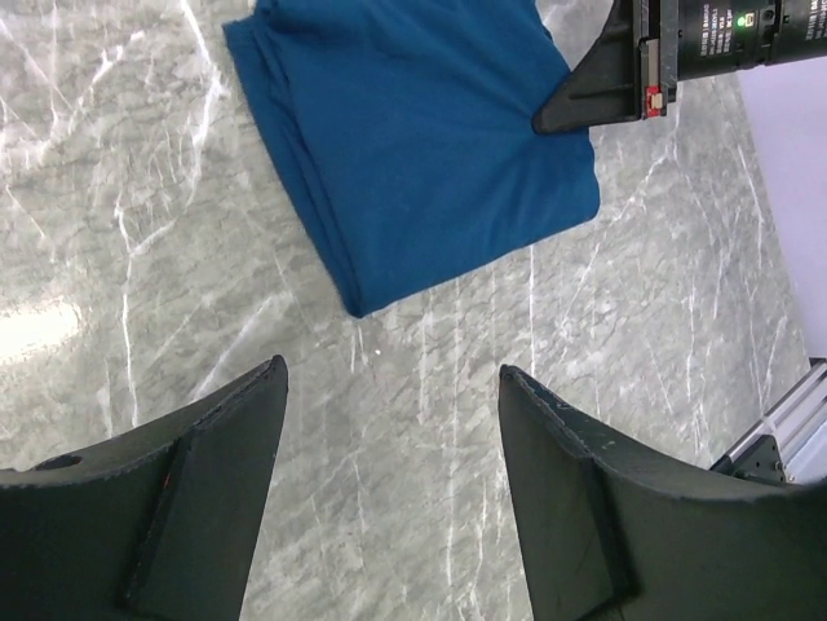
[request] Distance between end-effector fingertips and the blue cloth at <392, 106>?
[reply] 238 mm
